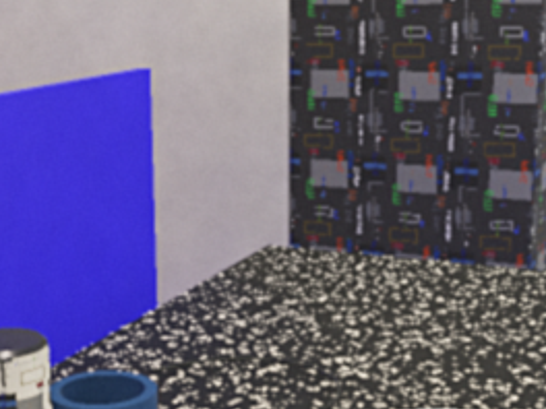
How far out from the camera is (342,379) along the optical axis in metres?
1.171

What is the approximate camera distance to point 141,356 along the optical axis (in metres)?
1.239

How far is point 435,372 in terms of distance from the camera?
1190mm

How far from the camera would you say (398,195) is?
2.293m
